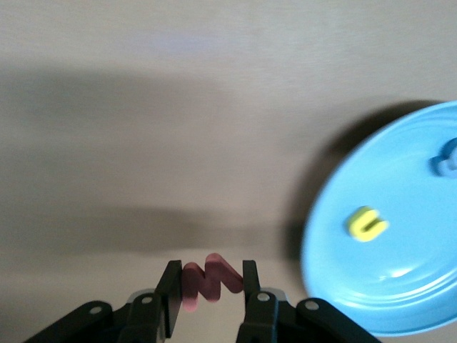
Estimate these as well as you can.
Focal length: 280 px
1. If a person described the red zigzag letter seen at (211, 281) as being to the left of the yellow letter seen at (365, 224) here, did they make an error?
no
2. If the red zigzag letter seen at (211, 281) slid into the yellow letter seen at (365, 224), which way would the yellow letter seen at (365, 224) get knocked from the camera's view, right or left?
right
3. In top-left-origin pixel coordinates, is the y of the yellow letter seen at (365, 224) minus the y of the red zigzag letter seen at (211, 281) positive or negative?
negative
